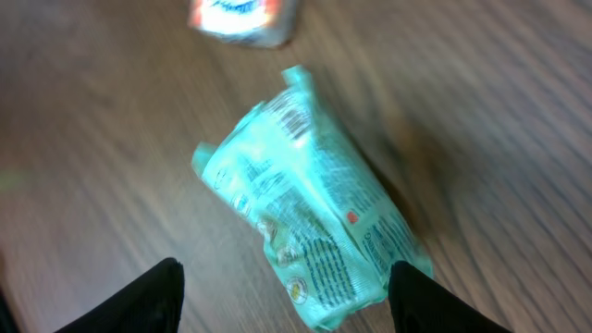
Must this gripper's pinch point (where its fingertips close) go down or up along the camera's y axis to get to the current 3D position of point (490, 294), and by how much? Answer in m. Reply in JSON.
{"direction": "down", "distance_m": 0.029}

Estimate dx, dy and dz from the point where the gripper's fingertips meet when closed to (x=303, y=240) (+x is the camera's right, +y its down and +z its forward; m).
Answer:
(0.005, 0.003, 0.054)

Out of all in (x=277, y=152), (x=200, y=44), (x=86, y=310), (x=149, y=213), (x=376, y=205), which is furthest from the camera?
(x=86, y=310)

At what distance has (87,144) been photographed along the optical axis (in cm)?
23.1

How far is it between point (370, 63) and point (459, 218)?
9.1 centimetres

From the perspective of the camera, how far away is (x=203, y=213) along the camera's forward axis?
0.199 metres

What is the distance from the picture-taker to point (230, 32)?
0.157m

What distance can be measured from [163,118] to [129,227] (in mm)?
86

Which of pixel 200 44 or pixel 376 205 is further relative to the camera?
pixel 200 44

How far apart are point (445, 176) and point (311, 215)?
0.070 m

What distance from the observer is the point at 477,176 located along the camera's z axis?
0.474 ft

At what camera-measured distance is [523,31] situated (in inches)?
5.30

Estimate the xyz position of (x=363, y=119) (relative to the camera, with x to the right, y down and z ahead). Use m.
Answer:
(0.038, -0.024, 0.160)

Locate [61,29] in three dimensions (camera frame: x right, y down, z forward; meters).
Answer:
(-0.181, -0.106, 0.232)

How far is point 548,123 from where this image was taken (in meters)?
0.134

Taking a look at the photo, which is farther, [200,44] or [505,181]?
[200,44]

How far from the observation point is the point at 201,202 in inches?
7.82

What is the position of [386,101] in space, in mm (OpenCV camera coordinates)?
(48, -33, 156)

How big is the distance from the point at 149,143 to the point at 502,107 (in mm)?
212

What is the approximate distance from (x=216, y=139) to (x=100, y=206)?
0.389 feet

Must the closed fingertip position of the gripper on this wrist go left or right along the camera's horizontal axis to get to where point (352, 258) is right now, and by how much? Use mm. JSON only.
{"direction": "right", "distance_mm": 27}

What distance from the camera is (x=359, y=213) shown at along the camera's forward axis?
135 millimetres

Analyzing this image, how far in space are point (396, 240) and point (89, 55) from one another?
0.815 ft

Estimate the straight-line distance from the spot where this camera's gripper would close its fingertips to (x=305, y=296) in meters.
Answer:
0.056

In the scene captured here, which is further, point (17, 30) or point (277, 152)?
point (17, 30)

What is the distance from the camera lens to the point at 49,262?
10.02 inches

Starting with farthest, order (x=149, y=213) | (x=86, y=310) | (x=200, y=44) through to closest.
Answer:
(x=86, y=310)
(x=149, y=213)
(x=200, y=44)
